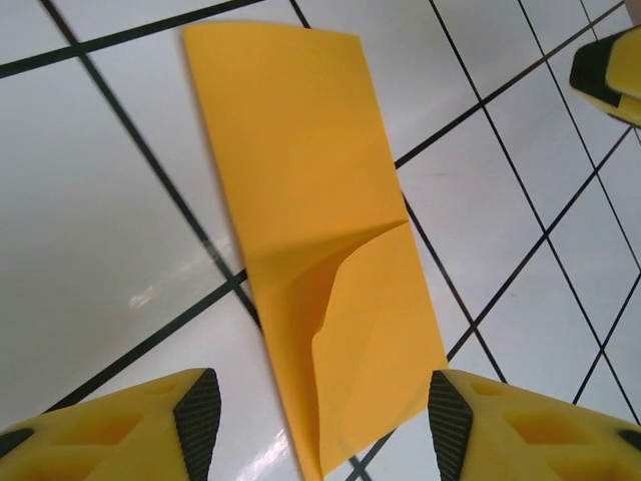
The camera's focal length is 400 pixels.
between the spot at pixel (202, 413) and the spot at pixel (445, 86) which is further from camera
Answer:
The spot at pixel (445, 86)
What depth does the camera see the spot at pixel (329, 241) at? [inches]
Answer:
7.1 in
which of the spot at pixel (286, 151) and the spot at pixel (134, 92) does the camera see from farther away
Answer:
The spot at pixel (286, 151)
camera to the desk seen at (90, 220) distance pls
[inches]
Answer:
5.3 in
